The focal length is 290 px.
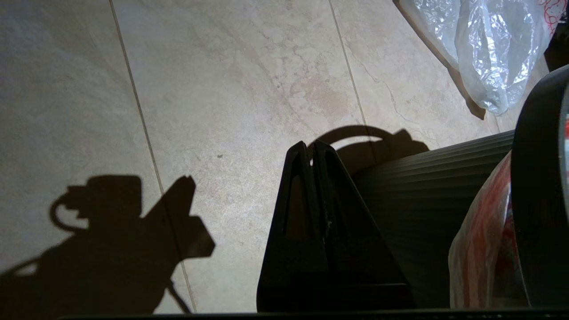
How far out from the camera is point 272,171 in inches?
15.08

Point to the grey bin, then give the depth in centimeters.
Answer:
(435, 200), 25.5 centimeters

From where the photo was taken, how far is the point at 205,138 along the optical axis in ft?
1.174

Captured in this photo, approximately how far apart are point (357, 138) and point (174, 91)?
0.262 m

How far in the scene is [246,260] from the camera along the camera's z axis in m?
0.358

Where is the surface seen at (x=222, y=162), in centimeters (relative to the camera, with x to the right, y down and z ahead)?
(-7.8, -0.2, 36.2)

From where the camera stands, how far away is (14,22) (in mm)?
301

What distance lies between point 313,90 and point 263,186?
0.157 m

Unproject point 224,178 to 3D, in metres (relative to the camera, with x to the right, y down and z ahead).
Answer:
(-0.075, 0.017, 0.360)

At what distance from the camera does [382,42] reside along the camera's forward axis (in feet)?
1.544

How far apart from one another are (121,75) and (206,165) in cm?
14.2

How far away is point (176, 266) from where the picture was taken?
12.97 inches

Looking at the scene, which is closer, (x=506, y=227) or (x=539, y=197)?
(x=539, y=197)

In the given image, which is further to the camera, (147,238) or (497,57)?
(497,57)

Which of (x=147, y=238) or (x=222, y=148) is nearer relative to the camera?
(x=147, y=238)

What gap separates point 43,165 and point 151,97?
0.130m

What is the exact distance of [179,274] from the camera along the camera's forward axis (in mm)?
330

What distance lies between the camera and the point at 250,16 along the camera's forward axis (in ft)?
1.303
